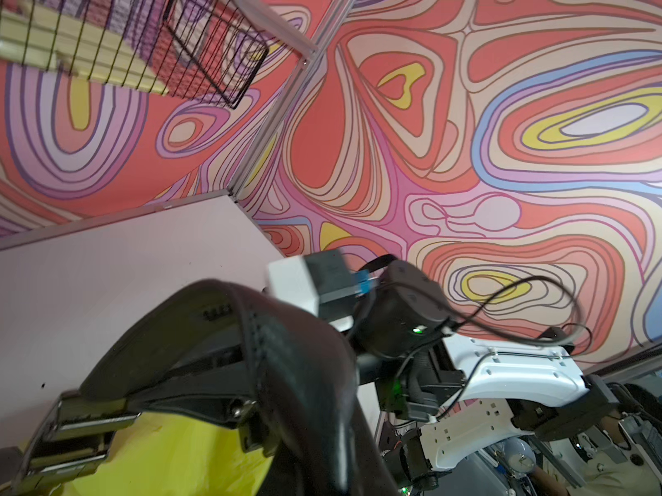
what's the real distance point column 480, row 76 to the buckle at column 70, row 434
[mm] 787
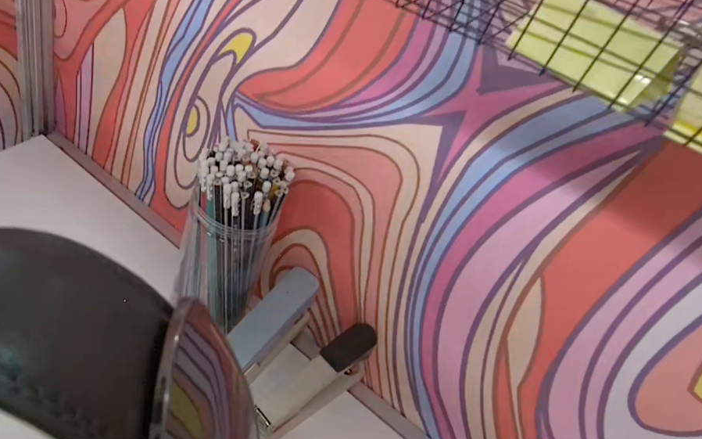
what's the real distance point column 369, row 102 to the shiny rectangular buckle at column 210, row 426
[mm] 424
